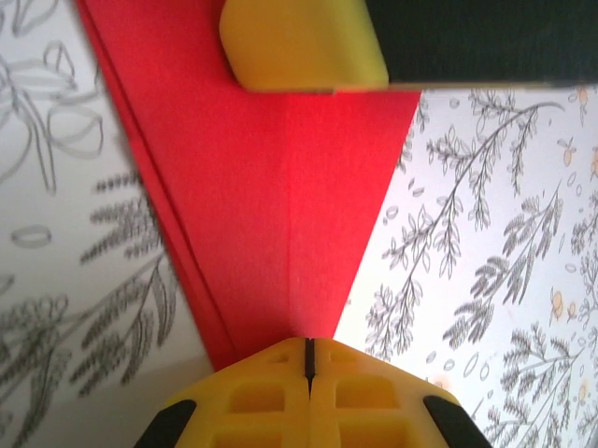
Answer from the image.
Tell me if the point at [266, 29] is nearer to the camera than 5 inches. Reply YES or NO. YES.
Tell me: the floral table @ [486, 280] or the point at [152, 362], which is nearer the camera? The point at [152, 362].
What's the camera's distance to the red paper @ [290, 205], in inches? Around 3.6 inches.
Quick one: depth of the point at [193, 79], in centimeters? Around 7.7 centimeters.
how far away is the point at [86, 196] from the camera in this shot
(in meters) Around 0.068 meters.
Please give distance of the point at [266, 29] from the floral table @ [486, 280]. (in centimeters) Around 12.7 centimeters.
